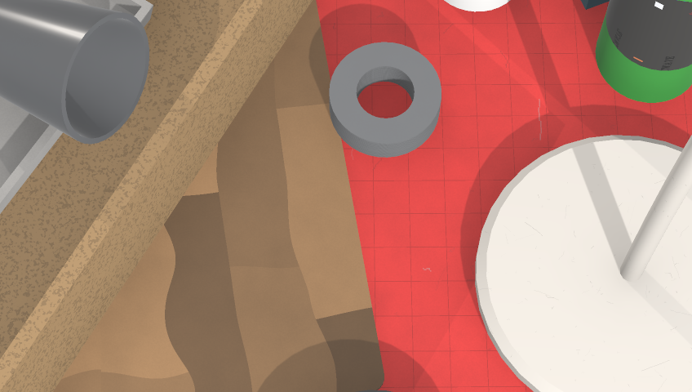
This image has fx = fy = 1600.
1. Checking: how far is the surface at 570,345 from the surface at 608,355?
0.8in.
2. I need the actual distance from the surface at 368,271 to the surface at 397,122, not the on-screen one.
3.3in.
3. What is the true 3D distance from the surface at 514,263 to the surface at 655,292?
3.0in.
4. Find the depth of the surface at 514,263.
33.3in.
5. The surface at 667,248 is less than 60in from camera, true? Answer yes or no.
Yes.
6. Tell me how far into the scene the surface at 655,292 sits, measured from the camera.
33.1in.
7. Tell me the distance between the camera and the surface at 368,271.
34.0in.
8. What's the camera's distance to the surface at 608,355?
32.6in.
